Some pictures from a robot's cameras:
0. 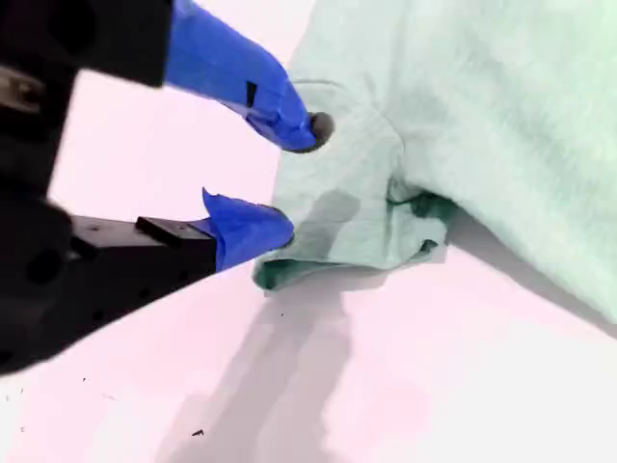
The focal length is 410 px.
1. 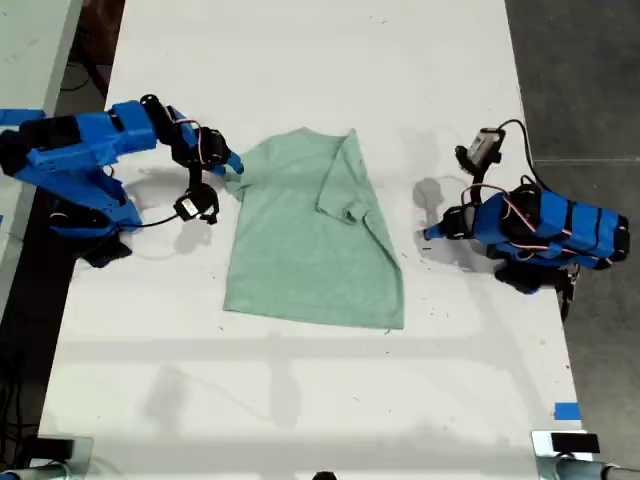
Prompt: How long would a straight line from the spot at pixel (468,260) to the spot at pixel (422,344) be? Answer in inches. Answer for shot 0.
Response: Around 1.5 in.

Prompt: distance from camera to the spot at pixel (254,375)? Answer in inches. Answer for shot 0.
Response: Around 6.7 in.

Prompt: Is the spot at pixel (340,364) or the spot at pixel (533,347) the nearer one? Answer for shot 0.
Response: The spot at pixel (533,347).

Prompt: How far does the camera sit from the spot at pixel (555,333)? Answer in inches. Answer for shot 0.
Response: Around 4.9 in.

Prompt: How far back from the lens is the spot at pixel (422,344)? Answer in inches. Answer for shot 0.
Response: Around 5.6 in.

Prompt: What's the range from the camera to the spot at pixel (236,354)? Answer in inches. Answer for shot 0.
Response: Around 7.2 in.

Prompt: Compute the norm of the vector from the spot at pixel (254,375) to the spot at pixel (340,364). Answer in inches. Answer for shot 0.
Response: Around 1.6 in.

